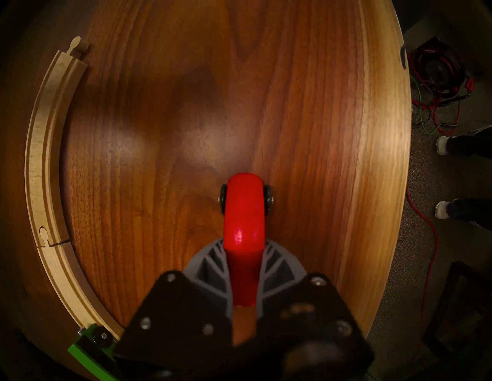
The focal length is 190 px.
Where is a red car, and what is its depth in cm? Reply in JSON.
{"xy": [244, 213], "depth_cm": 10.1}
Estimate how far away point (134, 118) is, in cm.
12.1
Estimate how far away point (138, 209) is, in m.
0.128
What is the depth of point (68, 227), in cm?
13.0
